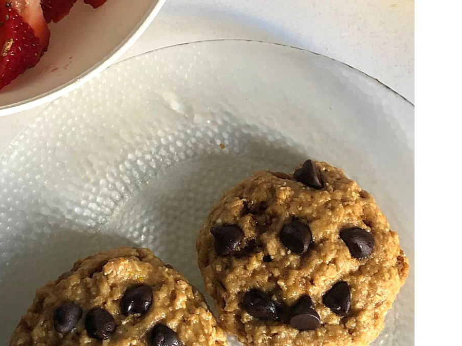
the oatmeal cookie at [301, 265] camera depth ... 0.389 metres.
object width the oatmeal cookie at [301, 265] ... 0.071 metres.
